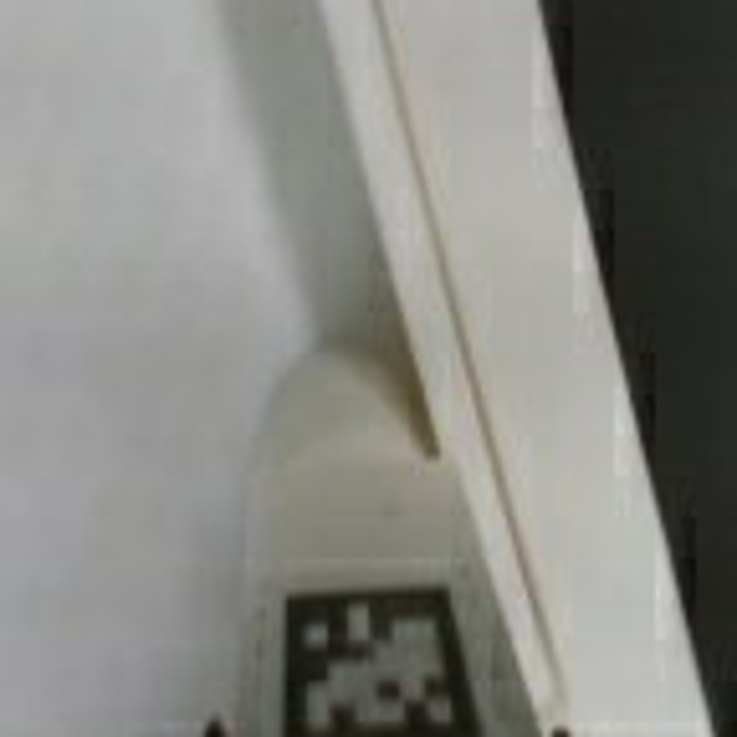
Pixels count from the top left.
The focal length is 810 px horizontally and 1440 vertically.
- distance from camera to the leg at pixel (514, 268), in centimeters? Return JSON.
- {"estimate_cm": 12.1}
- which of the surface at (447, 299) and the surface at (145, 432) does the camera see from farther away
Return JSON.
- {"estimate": "surface at (145, 432)"}
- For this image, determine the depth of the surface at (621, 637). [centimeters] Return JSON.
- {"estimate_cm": 13.3}
